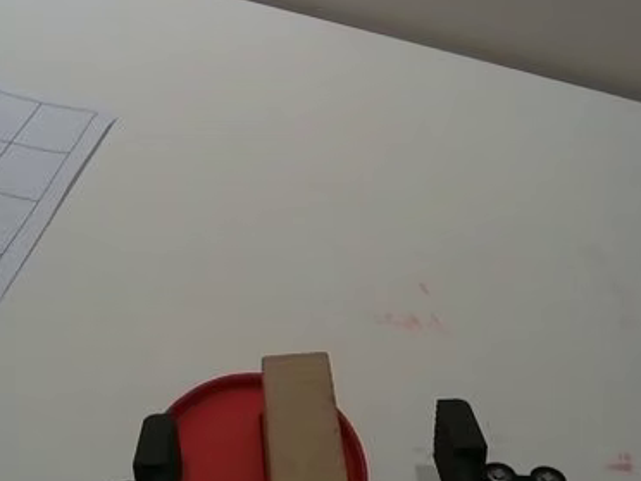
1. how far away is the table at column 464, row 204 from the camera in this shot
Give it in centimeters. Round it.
30 centimeters.
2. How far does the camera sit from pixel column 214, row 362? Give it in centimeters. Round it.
23 centimeters.
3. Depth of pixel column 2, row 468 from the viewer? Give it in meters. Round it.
0.20 meters.
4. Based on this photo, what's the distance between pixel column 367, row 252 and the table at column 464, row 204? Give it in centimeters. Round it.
5 centimeters.
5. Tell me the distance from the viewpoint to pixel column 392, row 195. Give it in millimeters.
294 millimeters.
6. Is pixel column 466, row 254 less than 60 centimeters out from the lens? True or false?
True.
